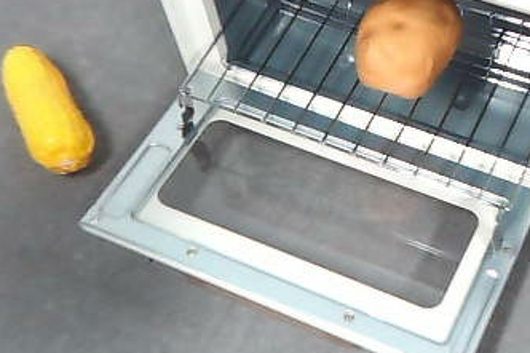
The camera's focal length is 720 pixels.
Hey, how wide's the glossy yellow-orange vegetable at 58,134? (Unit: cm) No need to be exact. 4
